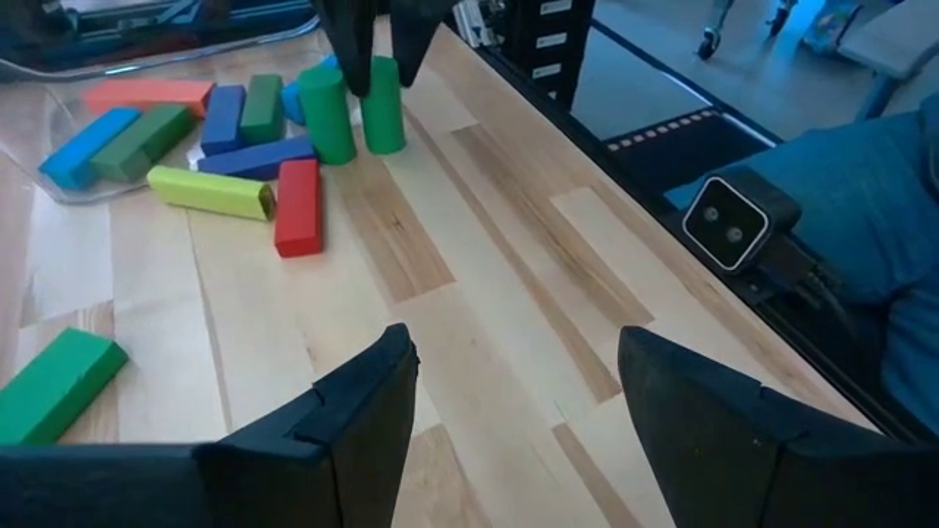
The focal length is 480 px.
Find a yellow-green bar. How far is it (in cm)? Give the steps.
Pixel: (226, 195)
Opposite edges: (149, 182), (275, 203)
Apparent span = sqrt((275 - 149)^2 + (203 - 182)^2) = 128 px
Actual span: about 7.7 cm
Depth = focal length * actual span / apparent span = 480 * 7.7 / 128 = 28.9 cm
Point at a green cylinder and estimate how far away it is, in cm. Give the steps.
Pixel: (383, 118)
Opposite edges: (376, 56), (386, 152)
Apparent span = sqrt((386 - 376)^2 + (152 - 56)^2) = 97 px
Actual span: about 6.3 cm
Depth = focal length * actual span / apparent span = 480 * 6.3 / 97 = 31.2 cm
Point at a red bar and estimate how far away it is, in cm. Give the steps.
Pixel: (298, 225)
Opposite edges: (278, 209), (320, 209)
Apparent span = 320 - 278 = 42 px
Actual span: about 2.6 cm
Depth = focal length * actual span / apparent span = 480 * 2.6 / 42 = 29.7 cm
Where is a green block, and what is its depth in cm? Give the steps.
Pixel: (47, 396)
Opposite edges: (27, 365), (80, 414)
Apparent span = sqrt((80 - 27)^2 + (414 - 365)^2) = 72 px
Actual span: about 3.4 cm
Depth = focal length * actual span / apparent span = 480 * 3.4 / 72 = 22.7 cm
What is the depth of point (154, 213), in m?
0.304
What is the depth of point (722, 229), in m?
0.265
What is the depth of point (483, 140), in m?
0.366
